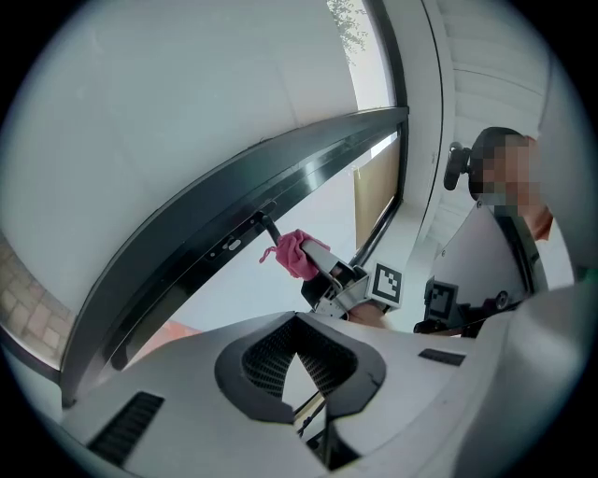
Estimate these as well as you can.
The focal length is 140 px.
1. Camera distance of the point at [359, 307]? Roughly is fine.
About 209 mm.
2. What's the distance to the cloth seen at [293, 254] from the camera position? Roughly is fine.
About 259 mm.
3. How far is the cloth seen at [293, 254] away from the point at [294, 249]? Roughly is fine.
About 9 mm.
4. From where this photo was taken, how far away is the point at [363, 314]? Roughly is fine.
About 205 mm.
